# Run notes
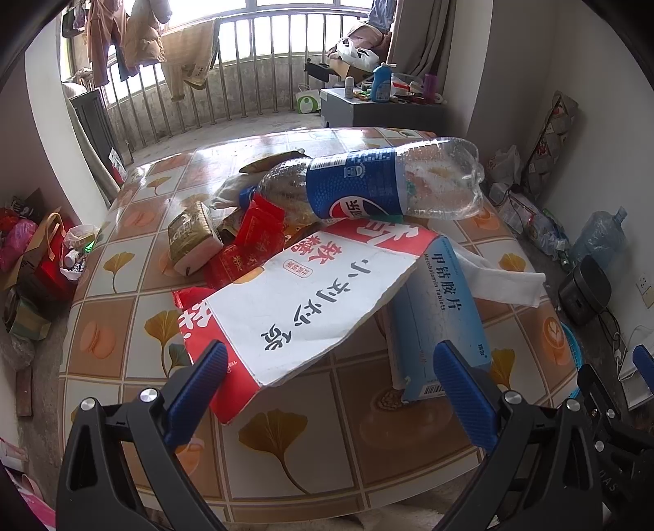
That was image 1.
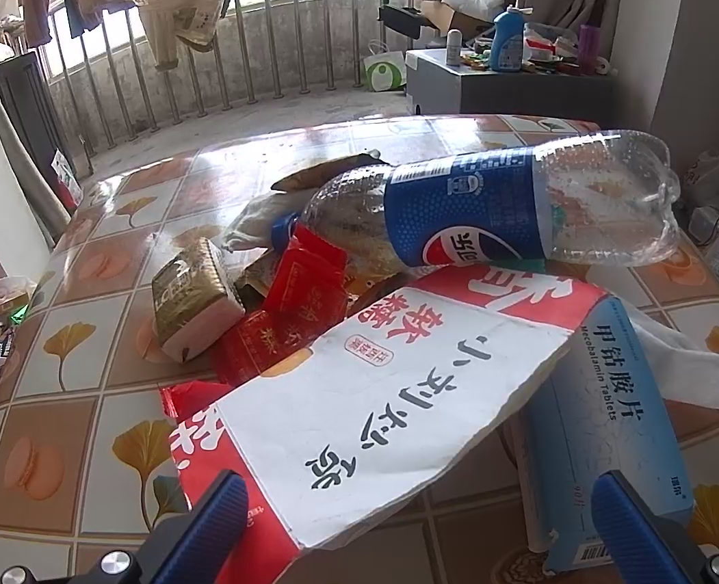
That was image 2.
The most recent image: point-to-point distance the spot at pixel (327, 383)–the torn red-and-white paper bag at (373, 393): 0.9 inches
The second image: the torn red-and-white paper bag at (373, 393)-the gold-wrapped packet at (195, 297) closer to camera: the torn red-and-white paper bag
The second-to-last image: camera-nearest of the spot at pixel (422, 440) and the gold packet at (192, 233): the spot at pixel (422, 440)
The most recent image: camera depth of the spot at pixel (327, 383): 6.5 inches
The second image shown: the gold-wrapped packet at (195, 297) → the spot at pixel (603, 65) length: 53.6 inches
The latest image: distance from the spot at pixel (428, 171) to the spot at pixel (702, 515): 9.2 inches
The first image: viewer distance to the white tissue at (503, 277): 7.2 inches
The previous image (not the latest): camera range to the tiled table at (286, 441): 5.9 inches
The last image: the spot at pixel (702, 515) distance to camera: 5.5 inches
